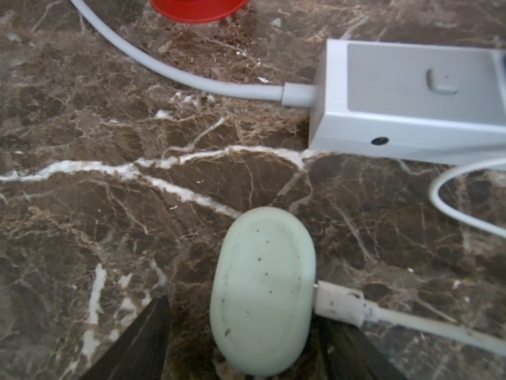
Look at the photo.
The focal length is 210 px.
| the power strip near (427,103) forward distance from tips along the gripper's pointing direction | 3.7 centimeters |
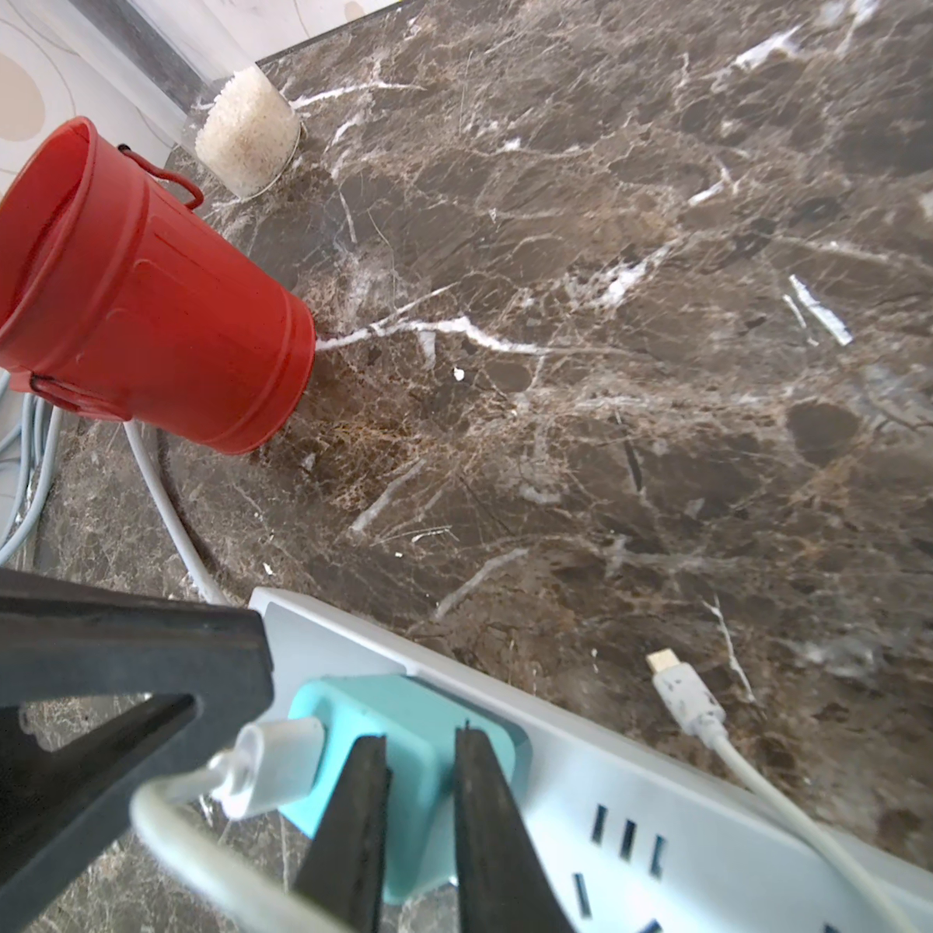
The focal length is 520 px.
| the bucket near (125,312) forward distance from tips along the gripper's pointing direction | 13.5 centimeters |
